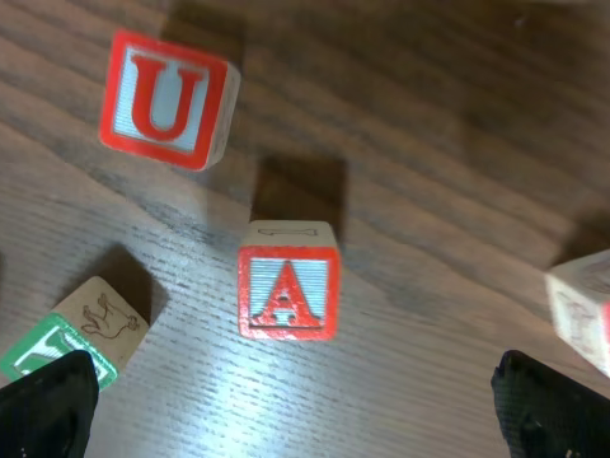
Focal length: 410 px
Which side should I shove the block near [170, 87] from, left or right, so it slides out of the frame across the closer side edge?
Answer: right
Suppose another picture is butted against this photo's left edge. Is the block near [170, 87] nearer that shared border than the opposite edge?
Answer: yes
